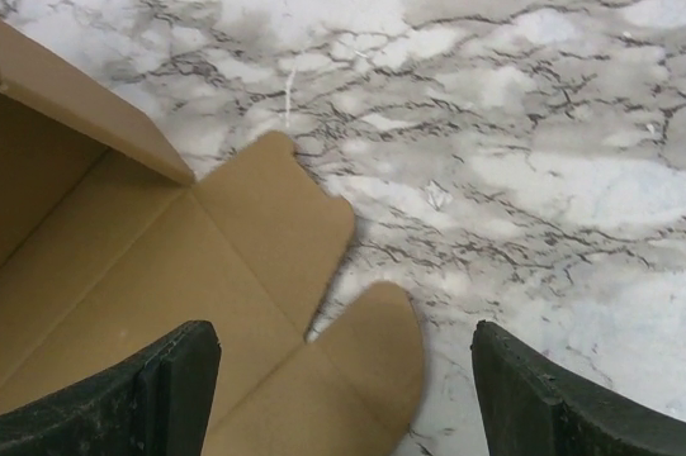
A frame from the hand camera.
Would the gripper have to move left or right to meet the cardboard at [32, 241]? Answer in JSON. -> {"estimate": "left"}
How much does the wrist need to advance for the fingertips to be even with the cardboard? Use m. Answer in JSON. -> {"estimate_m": 0.087}
